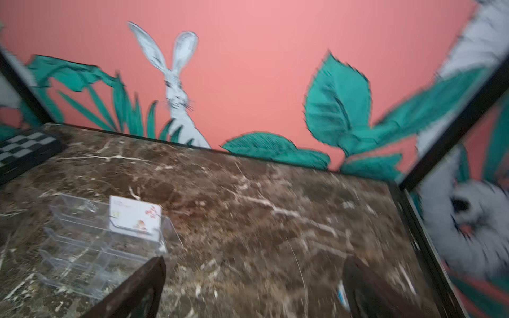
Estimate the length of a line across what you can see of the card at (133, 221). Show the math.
Physical size ~ 5.6 cm
Opposite edges: (130, 235), (138, 200)
Apparent size = sqrt((138 - 130)**2 + (235 - 200)**2) = 36 px
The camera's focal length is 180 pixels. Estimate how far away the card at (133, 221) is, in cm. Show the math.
Distance = focal length * physical size / apparent size = 180 * 5.6 / 36 = 28.0 cm
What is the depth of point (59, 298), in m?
0.28
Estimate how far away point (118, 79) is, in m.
0.51
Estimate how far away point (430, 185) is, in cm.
44.0
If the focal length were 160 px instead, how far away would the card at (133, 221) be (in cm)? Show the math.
Distance = focal length * physical size / apparent size = 160 * 5.6 / 36 = 24.9 cm
